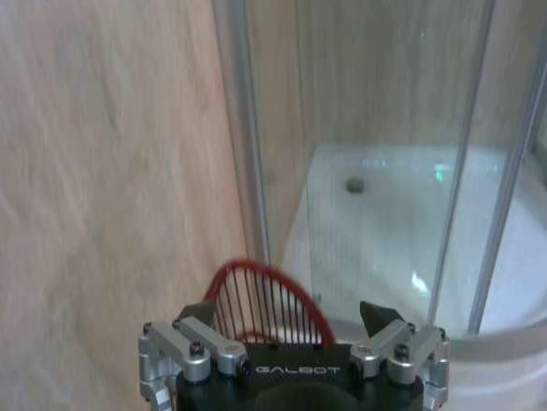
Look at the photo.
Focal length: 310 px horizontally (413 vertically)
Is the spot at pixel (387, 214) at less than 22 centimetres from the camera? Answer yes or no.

No.

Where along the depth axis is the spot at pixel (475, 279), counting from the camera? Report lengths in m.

0.569 metres.

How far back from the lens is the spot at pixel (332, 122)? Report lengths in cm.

51.5 centimetres.

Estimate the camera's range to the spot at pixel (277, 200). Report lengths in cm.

59.0 centimetres.

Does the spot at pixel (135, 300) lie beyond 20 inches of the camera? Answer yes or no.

No.

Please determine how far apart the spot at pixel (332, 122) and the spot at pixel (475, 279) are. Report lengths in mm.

350 millimetres.

